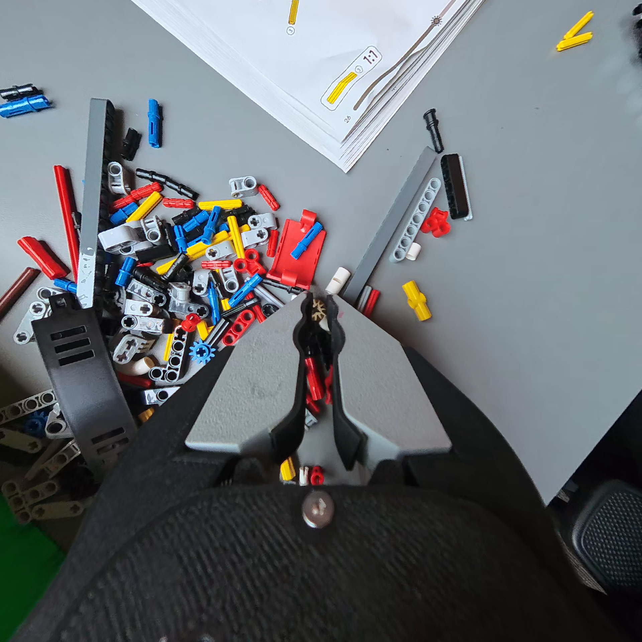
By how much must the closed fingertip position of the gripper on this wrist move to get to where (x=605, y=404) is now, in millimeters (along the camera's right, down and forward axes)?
(189, 70, 27)

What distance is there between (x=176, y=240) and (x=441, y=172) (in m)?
0.164

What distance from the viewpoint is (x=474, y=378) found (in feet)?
0.559

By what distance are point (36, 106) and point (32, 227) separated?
63 millimetres

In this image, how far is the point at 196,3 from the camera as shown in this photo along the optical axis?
153 millimetres

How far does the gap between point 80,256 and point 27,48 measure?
0.120 m

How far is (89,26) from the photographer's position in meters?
0.148

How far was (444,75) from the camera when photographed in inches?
6.67

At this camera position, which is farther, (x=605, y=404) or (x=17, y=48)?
(x=605, y=404)

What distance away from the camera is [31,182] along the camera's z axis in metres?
0.144

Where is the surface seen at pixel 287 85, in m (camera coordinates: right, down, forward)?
(-0.020, -0.137, 0.157)

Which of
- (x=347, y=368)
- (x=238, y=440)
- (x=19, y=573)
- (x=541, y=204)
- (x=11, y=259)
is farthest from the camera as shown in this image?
(x=541, y=204)

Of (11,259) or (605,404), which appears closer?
(11,259)

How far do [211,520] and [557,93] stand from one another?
0.939 ft

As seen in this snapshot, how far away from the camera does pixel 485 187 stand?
0.172 metres

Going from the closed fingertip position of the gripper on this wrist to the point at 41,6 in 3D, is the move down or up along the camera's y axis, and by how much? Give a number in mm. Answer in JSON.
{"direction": "up", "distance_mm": 154}

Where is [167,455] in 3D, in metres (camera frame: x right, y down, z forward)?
(-0.036, 0.031, 0.062)

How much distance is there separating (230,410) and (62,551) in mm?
164

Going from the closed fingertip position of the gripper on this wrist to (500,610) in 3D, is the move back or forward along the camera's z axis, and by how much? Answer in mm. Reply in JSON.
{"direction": "back", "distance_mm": 113}

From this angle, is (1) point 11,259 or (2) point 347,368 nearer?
(2) point 347,368

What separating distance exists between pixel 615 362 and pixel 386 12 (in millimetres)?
266

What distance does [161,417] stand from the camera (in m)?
0.071

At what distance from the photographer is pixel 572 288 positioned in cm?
17.8

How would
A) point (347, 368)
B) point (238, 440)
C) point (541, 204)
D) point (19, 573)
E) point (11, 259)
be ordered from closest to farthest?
point (238, 440) → point (347, 368) → point (19, 573) → point (11, 259) → point (541, 204)

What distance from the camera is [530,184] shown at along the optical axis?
0.175 meters

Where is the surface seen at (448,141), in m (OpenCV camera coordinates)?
(0.081, -0.113, 0.170)

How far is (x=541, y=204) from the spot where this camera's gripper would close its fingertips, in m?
0.158
